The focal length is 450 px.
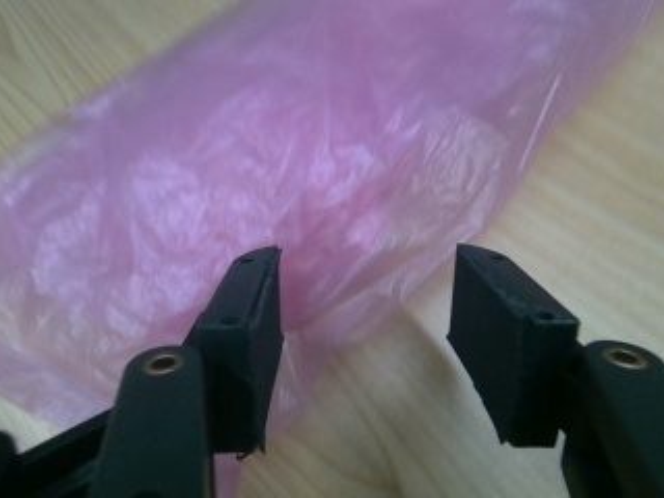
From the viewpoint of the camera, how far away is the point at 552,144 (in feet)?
0.528

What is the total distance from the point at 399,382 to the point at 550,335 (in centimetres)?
6.3

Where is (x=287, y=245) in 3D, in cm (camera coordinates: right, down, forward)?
(-1.2, -0.1, 12.3)

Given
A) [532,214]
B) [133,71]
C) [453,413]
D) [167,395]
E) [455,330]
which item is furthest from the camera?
[133,71]

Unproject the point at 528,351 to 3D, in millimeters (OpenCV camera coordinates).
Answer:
(30, 16, 70)

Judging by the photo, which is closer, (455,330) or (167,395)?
(167,395)

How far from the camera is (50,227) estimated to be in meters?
0.122

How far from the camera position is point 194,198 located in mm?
131

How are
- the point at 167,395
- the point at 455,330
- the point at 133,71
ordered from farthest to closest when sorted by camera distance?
1. the point at 133,71
2. the point at 455,330
3. the point at 167,395

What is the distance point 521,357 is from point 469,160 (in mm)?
94

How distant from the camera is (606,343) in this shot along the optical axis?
0.227 feet

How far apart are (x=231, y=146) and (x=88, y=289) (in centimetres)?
6.3

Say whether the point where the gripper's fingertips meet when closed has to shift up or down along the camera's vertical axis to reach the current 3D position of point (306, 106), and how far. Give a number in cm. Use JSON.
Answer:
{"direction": "up", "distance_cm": 5.8}

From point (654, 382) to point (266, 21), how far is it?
0.182 meters

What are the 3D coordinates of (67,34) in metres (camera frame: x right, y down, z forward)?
(-0.110, -0.089, 0.186)

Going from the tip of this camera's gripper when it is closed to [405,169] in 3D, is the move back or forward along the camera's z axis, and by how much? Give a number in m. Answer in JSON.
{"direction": "forward", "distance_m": 0.033}

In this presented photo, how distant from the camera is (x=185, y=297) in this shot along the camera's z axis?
0.111m

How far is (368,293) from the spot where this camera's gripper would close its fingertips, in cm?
1.9

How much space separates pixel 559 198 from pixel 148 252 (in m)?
0.128

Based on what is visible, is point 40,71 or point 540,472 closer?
point 540,472

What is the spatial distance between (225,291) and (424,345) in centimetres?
7.1

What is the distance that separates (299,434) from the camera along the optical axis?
11.8 centimetres

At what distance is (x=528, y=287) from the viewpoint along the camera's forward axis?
3.08 inches

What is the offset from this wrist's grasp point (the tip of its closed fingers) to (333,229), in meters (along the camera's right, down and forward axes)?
(-0.008, -0.012, 0.016)

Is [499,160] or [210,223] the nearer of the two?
[210,223]

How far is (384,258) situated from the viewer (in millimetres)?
125

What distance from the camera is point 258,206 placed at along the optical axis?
0.131 metres
